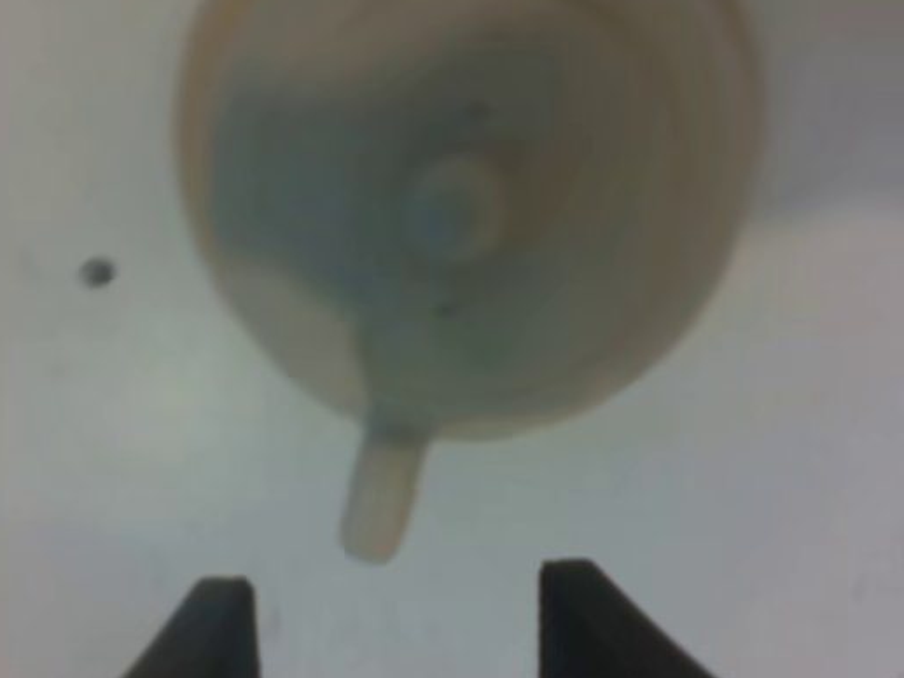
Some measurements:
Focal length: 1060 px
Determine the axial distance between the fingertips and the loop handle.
4.1 inches
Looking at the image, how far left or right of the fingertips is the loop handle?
0.3 inches to the right
